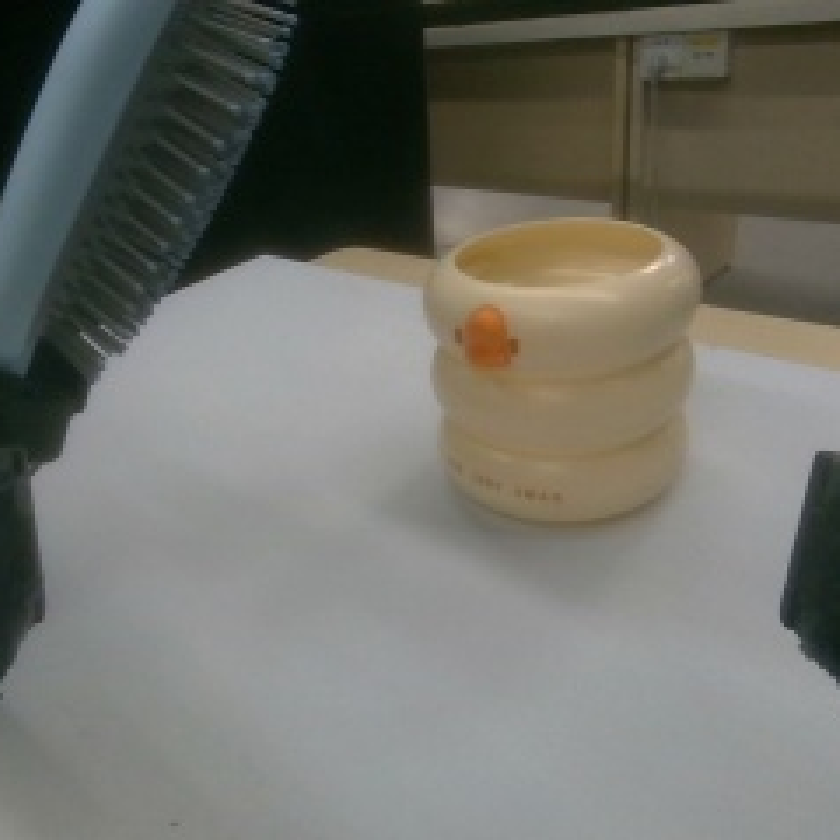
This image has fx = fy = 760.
Is the width of the cream ringed cup at <565, 369> above 20 cm? Reply YES or NO. NO.
Report the depth value at the cream ringed cup at <565, 369>. Report lengths in cm. The camera sees the cream ringed cup at <565, 369> at a depth of 26.8 cm.
